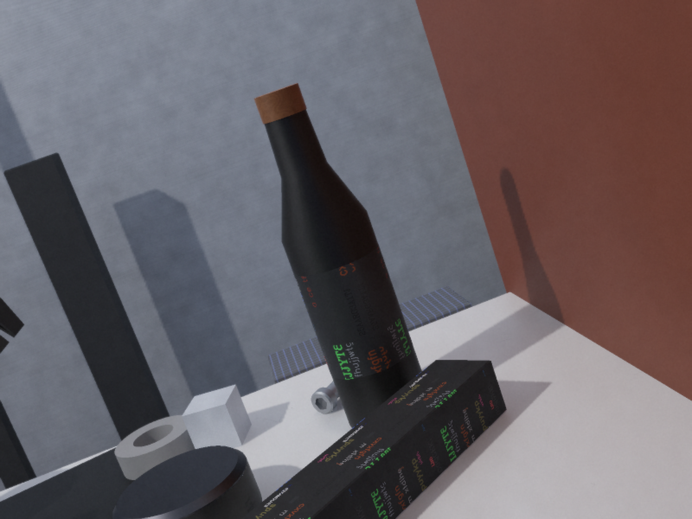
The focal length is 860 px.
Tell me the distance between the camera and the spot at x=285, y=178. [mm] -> 550 millimetres
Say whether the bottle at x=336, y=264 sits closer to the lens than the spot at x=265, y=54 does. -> Yes
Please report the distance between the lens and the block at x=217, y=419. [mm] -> 621 millimetres
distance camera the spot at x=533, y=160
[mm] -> 574 millimetres
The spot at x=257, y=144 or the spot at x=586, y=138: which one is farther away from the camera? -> The spot at x=257, y=144
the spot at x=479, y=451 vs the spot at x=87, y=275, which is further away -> The spot at x=87, y=275
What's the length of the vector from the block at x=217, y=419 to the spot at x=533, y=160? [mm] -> 288 millimetres
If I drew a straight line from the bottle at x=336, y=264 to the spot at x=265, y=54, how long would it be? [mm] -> 2320 millimetres
